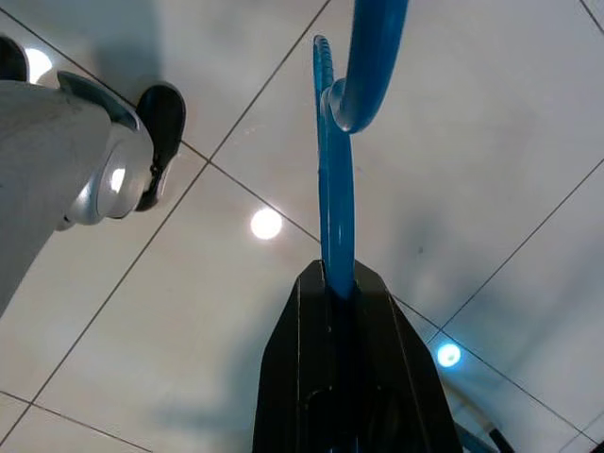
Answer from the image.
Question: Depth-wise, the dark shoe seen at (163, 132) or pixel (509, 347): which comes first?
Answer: The dark shoe seen at (163, 132) sits closer.

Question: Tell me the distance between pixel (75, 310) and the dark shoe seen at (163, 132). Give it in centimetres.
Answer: That's roughly 35.2 centimetres.

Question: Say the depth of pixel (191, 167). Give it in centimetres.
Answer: 61.2 centimetres, roughly.

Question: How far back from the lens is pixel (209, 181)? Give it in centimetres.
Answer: Around 62.1 centimetres.

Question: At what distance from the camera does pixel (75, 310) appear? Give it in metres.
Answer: The depth is 0.648 metres.

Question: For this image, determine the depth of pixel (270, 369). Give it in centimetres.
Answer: About 6.8 centimetres.

